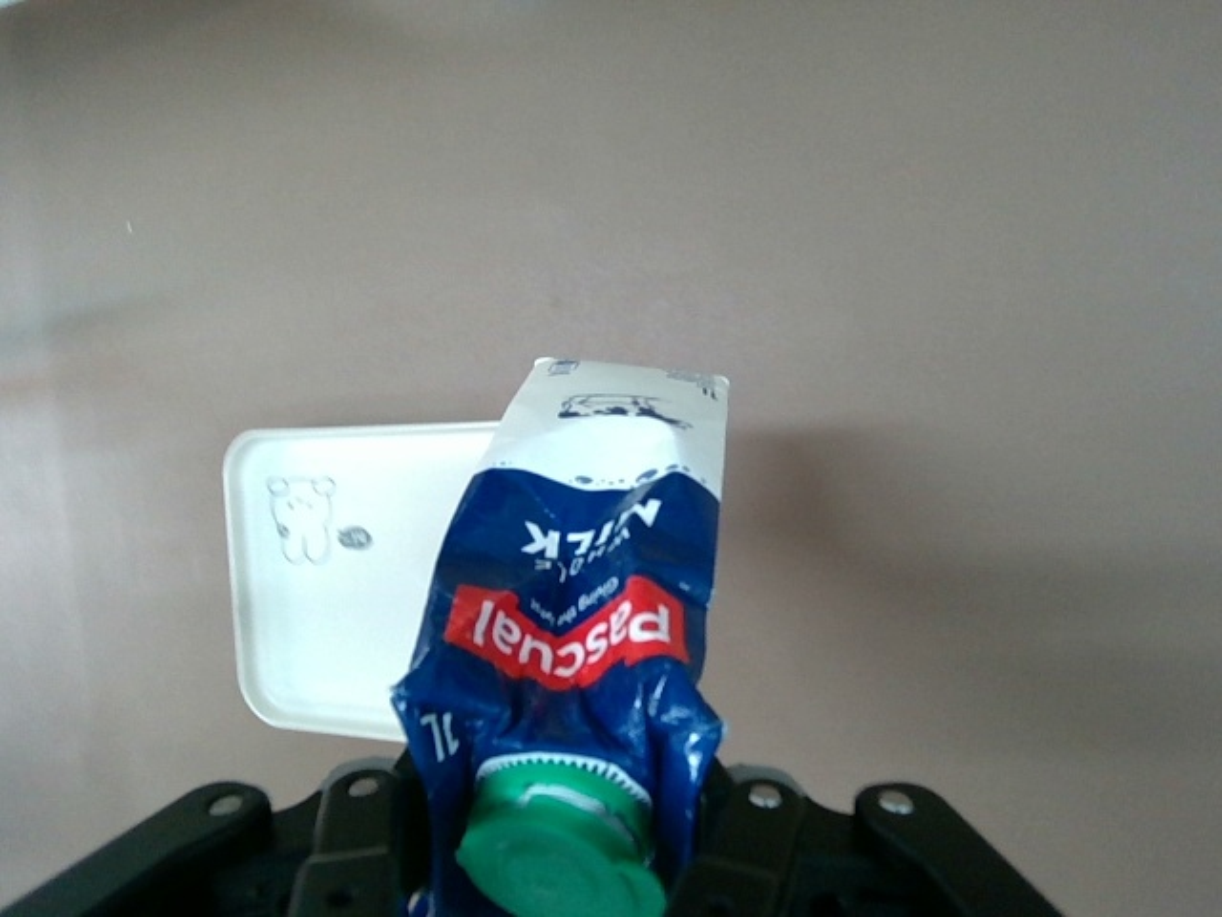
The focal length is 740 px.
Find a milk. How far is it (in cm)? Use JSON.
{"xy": [575, 575], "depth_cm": 15.2}
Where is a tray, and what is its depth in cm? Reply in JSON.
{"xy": [325, 575], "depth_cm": 54.2}
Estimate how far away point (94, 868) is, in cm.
9.9
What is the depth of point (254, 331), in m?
0.547
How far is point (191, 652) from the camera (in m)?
0.588
